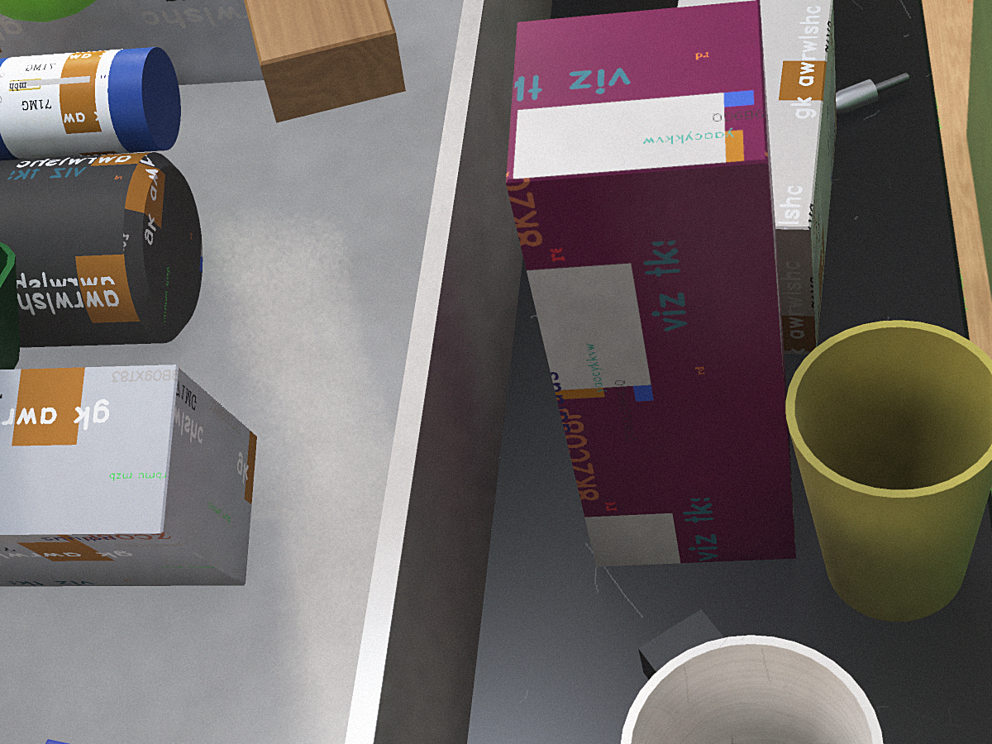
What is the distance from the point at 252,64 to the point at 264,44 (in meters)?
0.130

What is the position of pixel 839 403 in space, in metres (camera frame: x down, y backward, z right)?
(0.011, -0.634, 0.122)

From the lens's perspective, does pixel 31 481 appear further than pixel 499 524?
No

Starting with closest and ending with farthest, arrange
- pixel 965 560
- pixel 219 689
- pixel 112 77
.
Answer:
pixel 965 560, pixel 219 689, pixel 112 77

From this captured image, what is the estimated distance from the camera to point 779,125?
710mm

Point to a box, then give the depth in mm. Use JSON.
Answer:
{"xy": [658, 276], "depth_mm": 553}

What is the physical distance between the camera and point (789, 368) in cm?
73.4

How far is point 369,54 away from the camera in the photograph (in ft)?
2.508

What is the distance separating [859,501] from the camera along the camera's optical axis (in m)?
0.582

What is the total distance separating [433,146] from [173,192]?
0.439 feet

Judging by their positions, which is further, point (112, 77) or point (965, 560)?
point (112, 77)

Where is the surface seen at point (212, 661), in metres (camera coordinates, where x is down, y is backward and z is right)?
(0.112, -0.690, -0.109)

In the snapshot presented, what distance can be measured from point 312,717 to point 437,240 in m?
0.184

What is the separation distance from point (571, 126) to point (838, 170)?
29.4cm

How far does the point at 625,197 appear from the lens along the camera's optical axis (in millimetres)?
526

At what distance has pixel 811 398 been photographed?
61.9 centimetres

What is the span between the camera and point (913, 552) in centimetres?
60.6

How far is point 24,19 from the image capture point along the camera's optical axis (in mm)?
816
